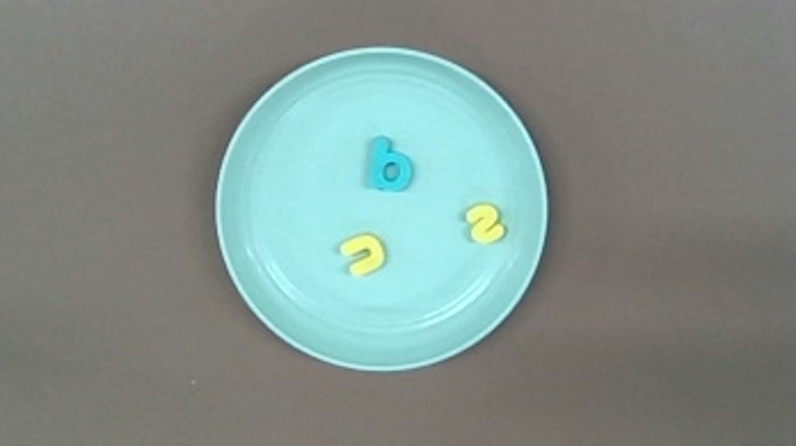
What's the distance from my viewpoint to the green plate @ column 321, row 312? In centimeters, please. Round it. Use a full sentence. From the lens, the green plate @ column 321, row 312 is about 56 cm away.
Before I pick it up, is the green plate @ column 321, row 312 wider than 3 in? yep
